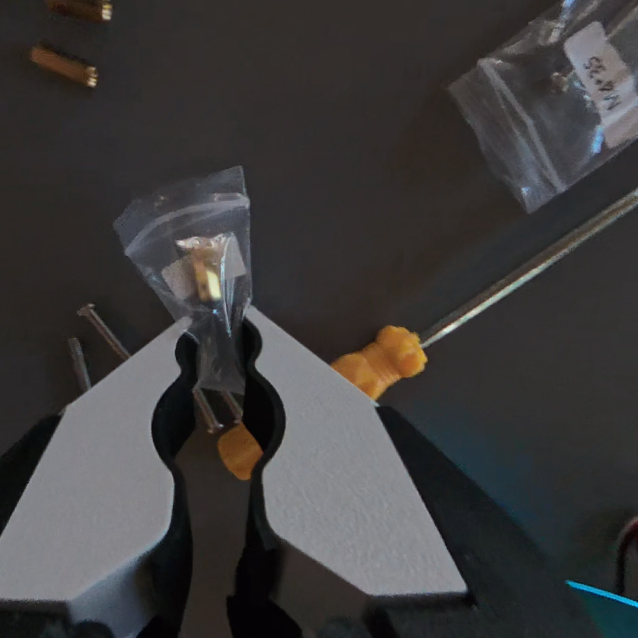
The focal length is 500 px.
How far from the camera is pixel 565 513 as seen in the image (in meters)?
0.194

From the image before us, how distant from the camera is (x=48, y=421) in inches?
3.31

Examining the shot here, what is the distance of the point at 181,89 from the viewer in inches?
5.25

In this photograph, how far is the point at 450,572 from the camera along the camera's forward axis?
69 millimetres

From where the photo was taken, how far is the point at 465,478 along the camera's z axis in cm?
8.5

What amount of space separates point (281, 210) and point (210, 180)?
2.9 centimetres

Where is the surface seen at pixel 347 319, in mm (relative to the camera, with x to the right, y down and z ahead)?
(6, 1, 159)

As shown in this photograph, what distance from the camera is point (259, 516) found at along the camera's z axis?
0.236ft

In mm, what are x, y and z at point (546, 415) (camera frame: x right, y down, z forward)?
(72, 34, 182)

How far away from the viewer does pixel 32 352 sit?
0.144 meters

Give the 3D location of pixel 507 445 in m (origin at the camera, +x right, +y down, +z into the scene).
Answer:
(0.061, 0.044, 0.182)

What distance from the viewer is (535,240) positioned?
0.163m

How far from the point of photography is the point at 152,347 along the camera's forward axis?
109mm
